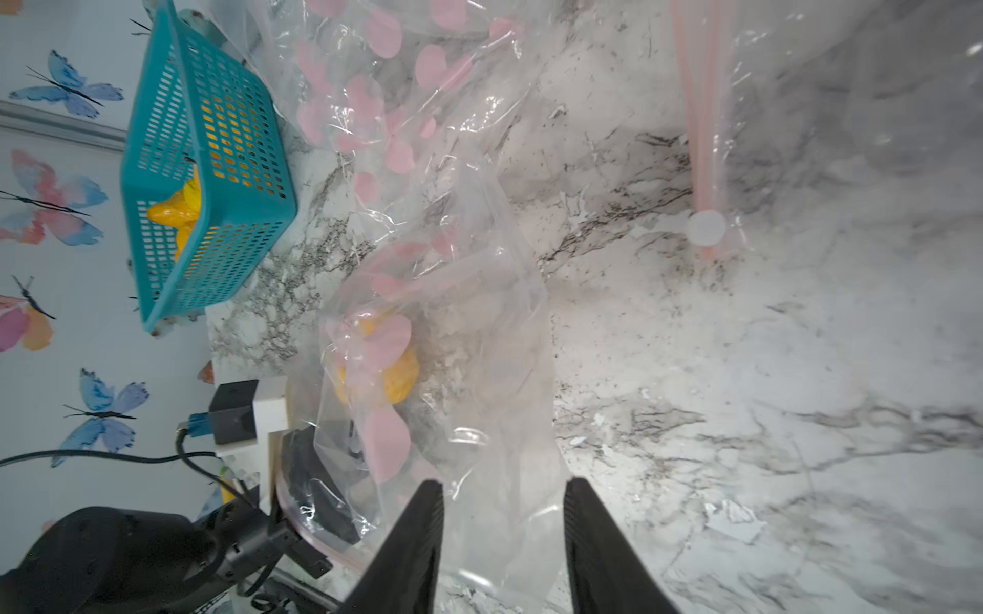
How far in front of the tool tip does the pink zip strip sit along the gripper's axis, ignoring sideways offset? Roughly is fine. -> 14 centimeters ahead.
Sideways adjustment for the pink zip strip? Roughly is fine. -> Roughly 11 centimeters to the right for the pink zip strip.
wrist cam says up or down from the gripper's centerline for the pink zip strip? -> Go up to aim at the pink zip strip.
